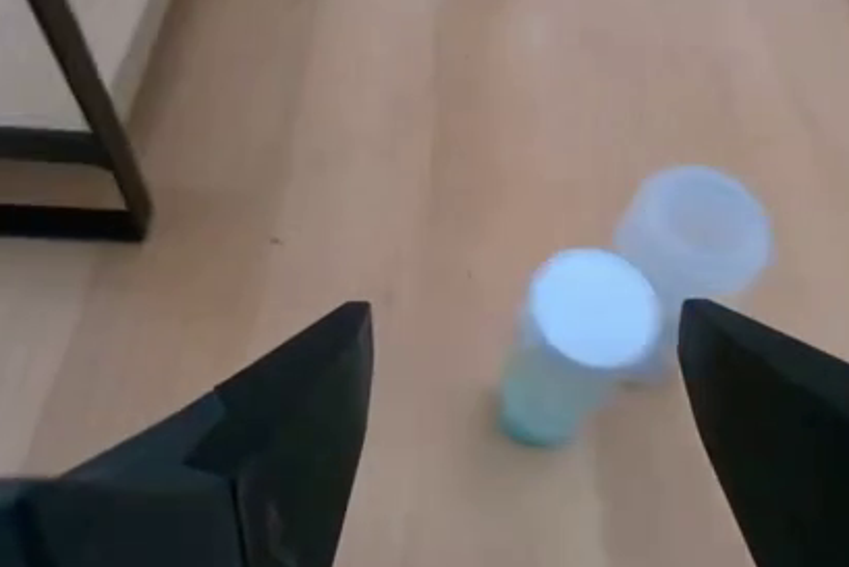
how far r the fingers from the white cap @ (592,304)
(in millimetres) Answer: 25 mm.
